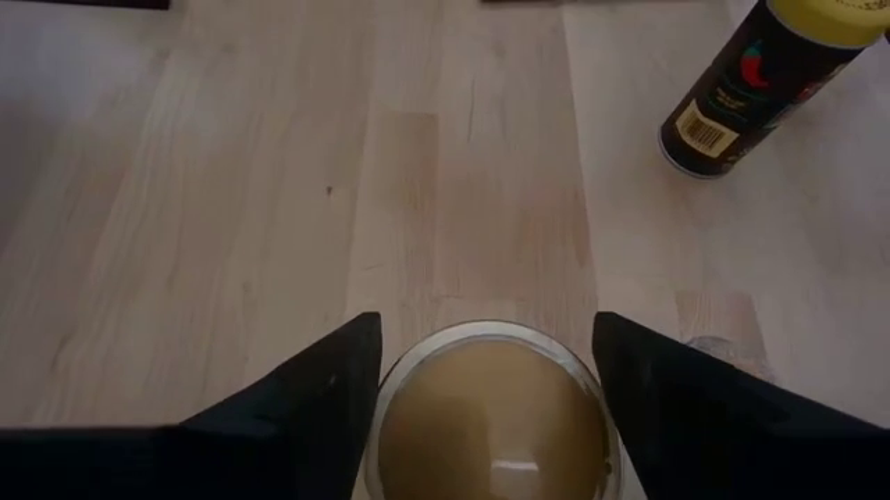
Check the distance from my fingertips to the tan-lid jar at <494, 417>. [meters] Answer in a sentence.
The distance from the fingertips to the tan-lid jar at <494, 417> is 0.019 m.
